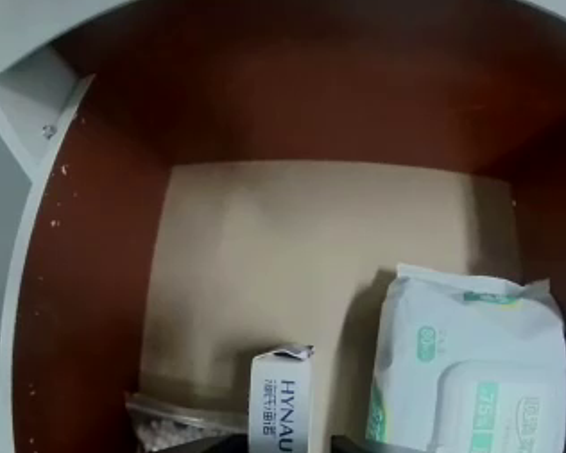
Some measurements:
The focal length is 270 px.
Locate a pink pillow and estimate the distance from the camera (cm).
This image doesn't seem to have a pink pillow in it.
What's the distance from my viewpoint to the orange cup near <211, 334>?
No orange cup in view, so I can't say.
